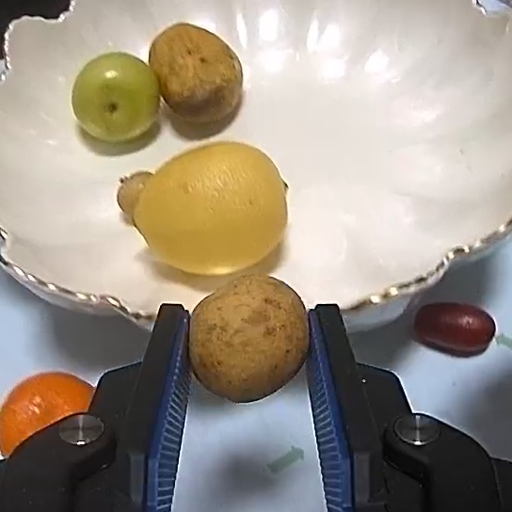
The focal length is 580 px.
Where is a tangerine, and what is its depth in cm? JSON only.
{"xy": [42, 399], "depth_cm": 18.5}
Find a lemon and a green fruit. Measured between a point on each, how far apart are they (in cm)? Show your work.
Lemon: pixel (209, 212), depth ≈ 21.8 cm
Green fruit: pixel (115, 93), depth ≈ 29.3 cm
Gap in the image plane ≈ 7.8 cm
Depth gap = 29.3 - 21.8 = 7.5 cm
Distance = √(gap in the image plane² + depth gap²) = √(7.8² + 7.5²) = 10.8 cm
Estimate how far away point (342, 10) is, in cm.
35.5
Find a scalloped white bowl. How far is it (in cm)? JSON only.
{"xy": [397, 106], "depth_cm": 31.8}
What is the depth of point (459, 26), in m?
0.301
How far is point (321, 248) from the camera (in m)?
0.255
